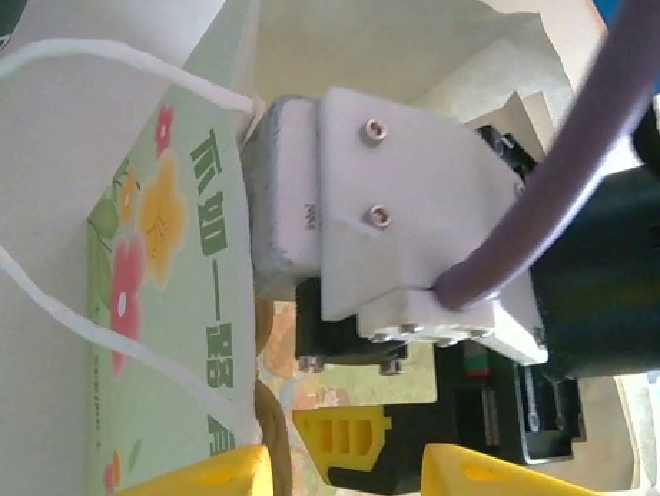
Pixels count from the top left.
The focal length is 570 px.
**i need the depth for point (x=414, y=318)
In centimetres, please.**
Relative to the camera, point (x=414, y=318) sits at a depth of 10.7cm.

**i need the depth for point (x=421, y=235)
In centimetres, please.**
Relative to the camera, point (x=421, y=235) sits at a depth of 11.6cm.

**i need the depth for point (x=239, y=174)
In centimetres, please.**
Relative to the camera, point (x=239, y=174) sits at a depth of 13.6cm.

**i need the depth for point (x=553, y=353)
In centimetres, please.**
Relative to the camera, point (x=553, y=353) sits at a depth of 15.0cm.

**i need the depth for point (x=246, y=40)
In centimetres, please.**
Relative to the camera, point (x=246, y=40) sits at a depth of 15.5cm.

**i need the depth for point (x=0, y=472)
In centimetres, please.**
Relative to the camera, point (x=0, y=472) sits at a depth of 29.2cm.

